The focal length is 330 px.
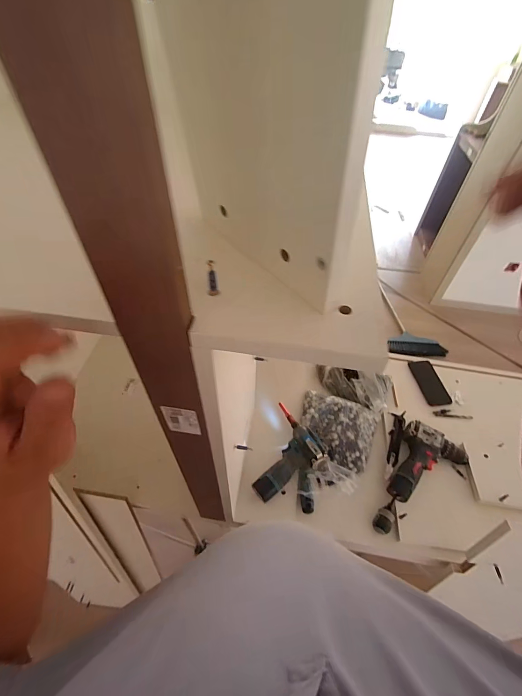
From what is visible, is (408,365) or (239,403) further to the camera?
(408,365)

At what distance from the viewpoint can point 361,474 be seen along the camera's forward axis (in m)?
0.82

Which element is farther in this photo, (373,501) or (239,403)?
(373,501)

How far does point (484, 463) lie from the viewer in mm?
844

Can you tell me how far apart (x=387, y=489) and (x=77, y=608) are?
4.009 feet

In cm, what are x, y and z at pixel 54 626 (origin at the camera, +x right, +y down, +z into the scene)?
(-70.8, 95.2, 111.9)

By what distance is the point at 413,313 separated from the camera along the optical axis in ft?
7.27

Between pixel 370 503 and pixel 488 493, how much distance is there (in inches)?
11.46

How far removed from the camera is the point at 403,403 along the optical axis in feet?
3.29

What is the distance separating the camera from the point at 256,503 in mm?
788

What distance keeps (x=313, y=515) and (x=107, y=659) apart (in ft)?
1.89

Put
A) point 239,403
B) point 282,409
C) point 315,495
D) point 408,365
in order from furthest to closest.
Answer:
point 408,365 > point 282,409 > point 315,495 > point 239,403

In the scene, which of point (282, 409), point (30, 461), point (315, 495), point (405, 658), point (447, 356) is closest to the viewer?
point (30, 461)

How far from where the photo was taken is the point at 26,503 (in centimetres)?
25.6

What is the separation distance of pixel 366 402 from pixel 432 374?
0.959 feet

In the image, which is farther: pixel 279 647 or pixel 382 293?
pixel 382 293

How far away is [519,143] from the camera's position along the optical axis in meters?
1.77

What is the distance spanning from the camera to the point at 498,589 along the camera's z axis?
2.143ft

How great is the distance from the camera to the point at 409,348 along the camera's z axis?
2011 millimetres

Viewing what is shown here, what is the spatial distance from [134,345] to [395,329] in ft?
6.98

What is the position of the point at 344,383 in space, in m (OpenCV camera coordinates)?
(0.247, 0.106, 0.968)

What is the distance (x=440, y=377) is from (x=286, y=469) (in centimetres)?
63.9

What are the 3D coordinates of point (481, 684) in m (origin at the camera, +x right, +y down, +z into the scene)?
(0.153, 0.233, 0.227)
